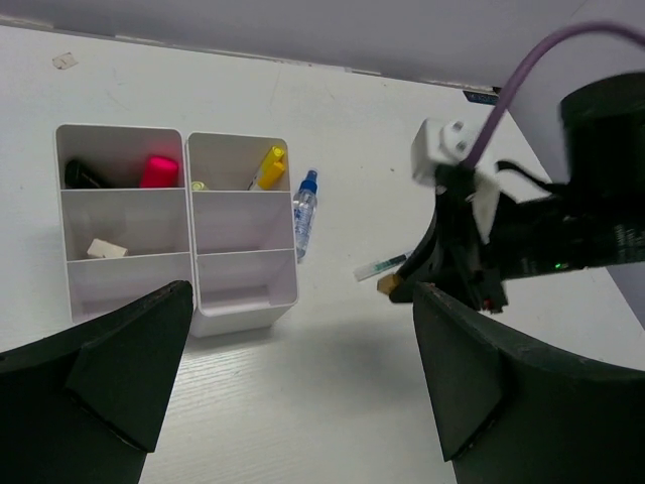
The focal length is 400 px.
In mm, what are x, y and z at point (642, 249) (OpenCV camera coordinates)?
(209, 2, 249)

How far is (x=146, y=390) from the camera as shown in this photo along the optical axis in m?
0.11

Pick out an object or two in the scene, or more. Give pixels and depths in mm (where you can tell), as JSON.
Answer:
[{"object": "small white block", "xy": [106, 248], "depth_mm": 345}, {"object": "box", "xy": [242, 303]}, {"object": "yellow-ended marker", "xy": [269, 166], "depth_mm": 388}]

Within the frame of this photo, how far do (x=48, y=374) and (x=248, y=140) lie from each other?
0.32m

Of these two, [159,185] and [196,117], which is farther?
[196,117]

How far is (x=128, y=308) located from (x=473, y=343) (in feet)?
0.30

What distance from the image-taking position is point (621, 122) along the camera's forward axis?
0.703ft

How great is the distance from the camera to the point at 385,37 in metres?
0.71

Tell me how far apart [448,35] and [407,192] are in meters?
0.36

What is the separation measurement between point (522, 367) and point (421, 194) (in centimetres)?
57.5

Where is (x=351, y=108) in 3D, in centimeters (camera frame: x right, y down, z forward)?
(6.1, -22.9, 66.0)

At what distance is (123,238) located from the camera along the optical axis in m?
0.38

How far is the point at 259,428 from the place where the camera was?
377 mm

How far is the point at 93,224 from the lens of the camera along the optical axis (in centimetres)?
34.7

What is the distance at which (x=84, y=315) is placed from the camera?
1.161 ft

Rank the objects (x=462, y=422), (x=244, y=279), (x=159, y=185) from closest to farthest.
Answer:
1. (x=462, y=422)
2. (x=159, y=185)
3. (x=244, y=279)

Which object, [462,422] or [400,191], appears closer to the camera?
[462,422]

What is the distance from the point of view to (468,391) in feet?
0.31
